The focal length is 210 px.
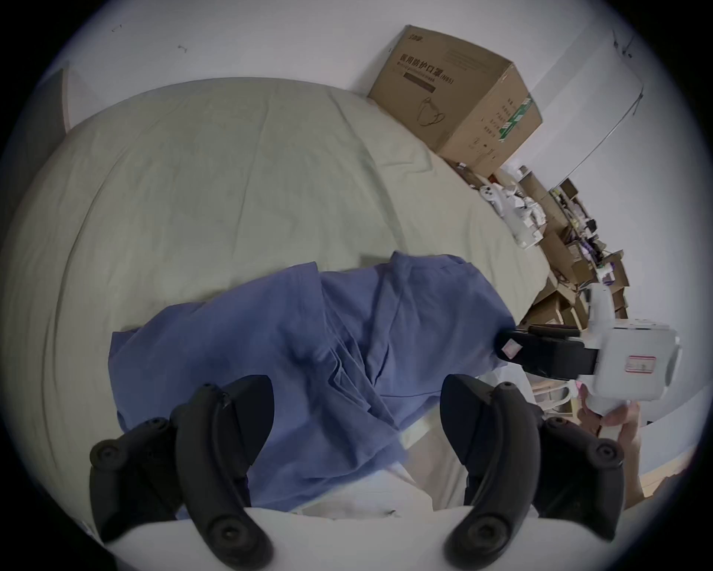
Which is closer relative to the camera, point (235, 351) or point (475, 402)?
point (475, 402)

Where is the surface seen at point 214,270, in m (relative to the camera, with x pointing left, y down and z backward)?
(0.140, -0.016, -0.177)

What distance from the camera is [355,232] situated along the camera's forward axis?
273 millimetres

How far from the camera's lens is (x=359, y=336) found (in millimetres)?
185

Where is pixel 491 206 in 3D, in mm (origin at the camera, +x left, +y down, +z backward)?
(-491, -291, -638)

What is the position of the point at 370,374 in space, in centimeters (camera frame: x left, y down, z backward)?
(-1.2, 7.5, -16.9)

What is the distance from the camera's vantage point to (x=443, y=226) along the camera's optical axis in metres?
0.384

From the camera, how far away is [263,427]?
0.080 metres

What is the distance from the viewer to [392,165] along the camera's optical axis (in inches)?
16.44

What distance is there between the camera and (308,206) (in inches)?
10.29

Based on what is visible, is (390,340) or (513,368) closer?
(390,340)

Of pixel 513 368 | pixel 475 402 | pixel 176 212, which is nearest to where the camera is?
pixel 475 402

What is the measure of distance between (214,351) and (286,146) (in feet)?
1.130

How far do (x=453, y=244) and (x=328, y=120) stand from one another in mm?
434

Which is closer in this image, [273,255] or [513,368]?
[273,255]

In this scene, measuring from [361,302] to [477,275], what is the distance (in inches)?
6.52

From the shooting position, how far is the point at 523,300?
1.395 feet

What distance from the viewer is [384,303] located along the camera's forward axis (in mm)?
200

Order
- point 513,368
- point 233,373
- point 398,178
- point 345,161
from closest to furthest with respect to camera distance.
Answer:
1. point 233,373
2. point 513,368
3. point 345,161
4. point 398,178

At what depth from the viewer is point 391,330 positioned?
191 mm

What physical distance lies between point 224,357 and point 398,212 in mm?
318

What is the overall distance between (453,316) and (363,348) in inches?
4.23

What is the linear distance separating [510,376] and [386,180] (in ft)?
1.335
